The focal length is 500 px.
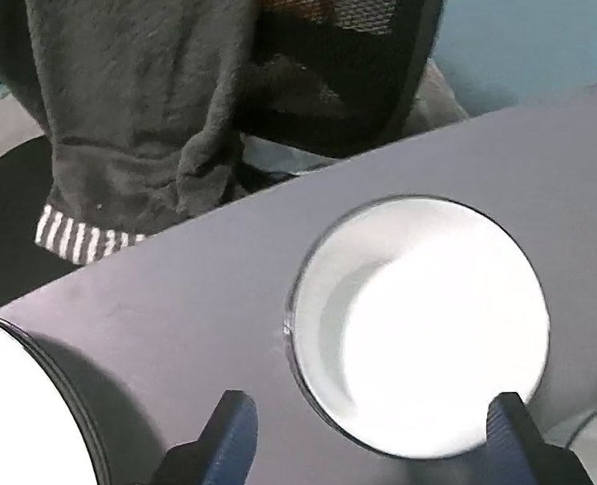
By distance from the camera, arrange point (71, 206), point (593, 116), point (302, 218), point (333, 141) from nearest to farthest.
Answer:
point (302, 218), point (593, 116), point (333, 141), point (71, 206)

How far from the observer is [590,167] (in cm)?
31.4

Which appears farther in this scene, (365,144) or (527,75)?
(527,75)

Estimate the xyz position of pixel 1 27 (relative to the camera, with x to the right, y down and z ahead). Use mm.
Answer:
(-253, -179, 328)

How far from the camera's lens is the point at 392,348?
243 mm

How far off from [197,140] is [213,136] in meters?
0.02

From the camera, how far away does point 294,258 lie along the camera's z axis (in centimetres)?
27.2

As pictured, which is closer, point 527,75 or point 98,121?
point 98,121

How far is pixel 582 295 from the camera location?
28.5 centimetres

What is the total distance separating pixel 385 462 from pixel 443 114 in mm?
577

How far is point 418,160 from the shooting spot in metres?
0.30

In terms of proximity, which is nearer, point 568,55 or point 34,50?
point 34,50

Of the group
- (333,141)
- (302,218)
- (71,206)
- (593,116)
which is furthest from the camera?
(71,206)

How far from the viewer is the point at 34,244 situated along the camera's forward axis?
0.47 m

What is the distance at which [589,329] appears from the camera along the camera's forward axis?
279 millimetres

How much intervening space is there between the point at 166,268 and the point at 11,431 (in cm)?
12.7

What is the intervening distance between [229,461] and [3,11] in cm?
39.6

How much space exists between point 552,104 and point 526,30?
0.640 ft

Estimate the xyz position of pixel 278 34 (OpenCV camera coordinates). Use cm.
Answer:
(-1.9, -15.5, 34.8)

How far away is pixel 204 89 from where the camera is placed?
1.254 ft

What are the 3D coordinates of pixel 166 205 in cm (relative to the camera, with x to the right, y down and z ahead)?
(-13.0, -3.6, 47.0)

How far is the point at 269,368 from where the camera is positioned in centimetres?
25.4

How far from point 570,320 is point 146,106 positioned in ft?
1.21
